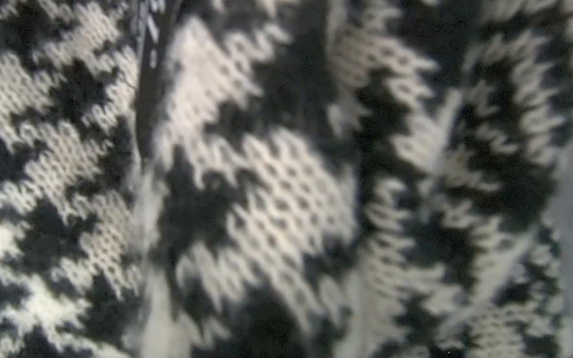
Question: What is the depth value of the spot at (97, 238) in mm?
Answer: 119 millimeters

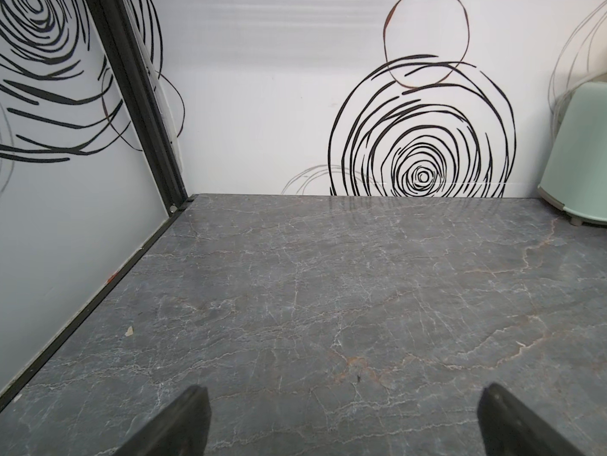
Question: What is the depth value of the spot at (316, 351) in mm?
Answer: 246 millimeters

